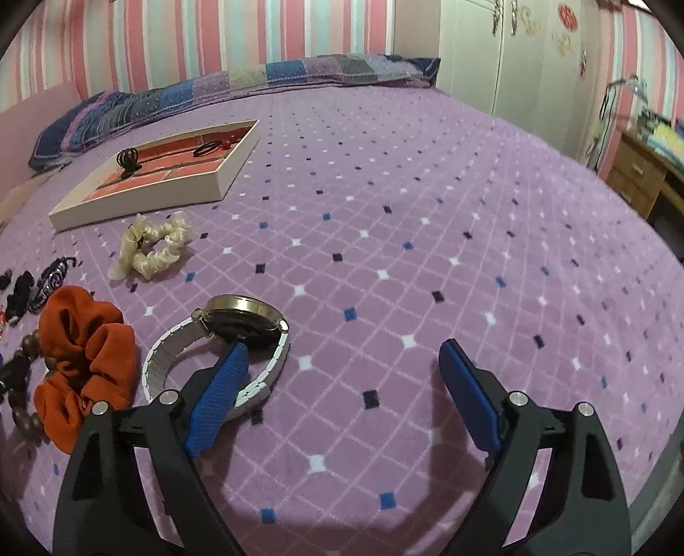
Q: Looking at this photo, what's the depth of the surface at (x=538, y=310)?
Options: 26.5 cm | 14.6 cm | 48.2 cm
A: 14.6 cm
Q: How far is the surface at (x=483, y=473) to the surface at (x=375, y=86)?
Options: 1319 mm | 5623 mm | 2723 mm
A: 1319 mm
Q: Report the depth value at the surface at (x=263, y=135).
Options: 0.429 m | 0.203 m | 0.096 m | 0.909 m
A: 0.429 m
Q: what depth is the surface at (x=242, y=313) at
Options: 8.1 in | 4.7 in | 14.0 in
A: 4.7 in
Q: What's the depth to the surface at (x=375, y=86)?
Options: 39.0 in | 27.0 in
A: 39.0 in
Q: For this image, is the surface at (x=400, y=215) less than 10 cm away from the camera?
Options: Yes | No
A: No
